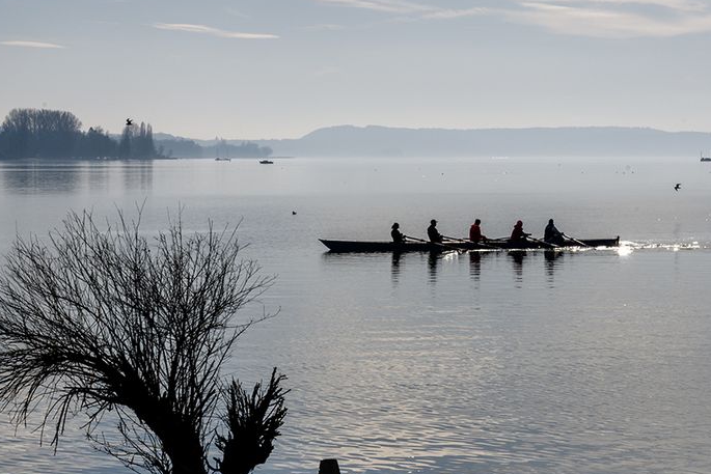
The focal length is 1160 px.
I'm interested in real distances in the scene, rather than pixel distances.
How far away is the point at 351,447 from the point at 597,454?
6.06 meters

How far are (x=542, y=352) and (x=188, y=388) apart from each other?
22825mm

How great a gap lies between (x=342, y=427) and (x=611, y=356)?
1547cm

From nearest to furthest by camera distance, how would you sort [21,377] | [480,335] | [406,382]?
[21,377]
[406,382]
[480,335]

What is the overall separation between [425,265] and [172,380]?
183ft

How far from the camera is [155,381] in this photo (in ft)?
76.2

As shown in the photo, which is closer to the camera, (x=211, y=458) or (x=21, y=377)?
(x=21, y=377)

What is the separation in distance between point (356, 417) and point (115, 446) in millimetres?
6699

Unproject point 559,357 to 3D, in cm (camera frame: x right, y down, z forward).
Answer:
(755, 445, 4258)

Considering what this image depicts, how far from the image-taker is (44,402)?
1349 inches

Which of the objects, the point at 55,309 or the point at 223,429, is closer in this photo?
the point at 55,309

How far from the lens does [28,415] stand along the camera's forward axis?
108ft

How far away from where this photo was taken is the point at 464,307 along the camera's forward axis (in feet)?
186

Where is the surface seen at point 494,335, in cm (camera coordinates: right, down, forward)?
(576, 409, 4782)

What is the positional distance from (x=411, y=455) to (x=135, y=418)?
8.37 metres

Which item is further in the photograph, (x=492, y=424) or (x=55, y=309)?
(x=492, y=424)

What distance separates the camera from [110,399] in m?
23.2

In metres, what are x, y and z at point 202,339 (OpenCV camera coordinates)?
(-3.22, 2.17, 24.40)

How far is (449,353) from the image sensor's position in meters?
42.9

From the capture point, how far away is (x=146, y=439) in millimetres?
30273

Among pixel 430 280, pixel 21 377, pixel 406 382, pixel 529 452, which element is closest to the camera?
pixel 21 377

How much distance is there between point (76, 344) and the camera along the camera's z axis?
23.1 m

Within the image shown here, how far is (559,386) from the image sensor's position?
36883mm
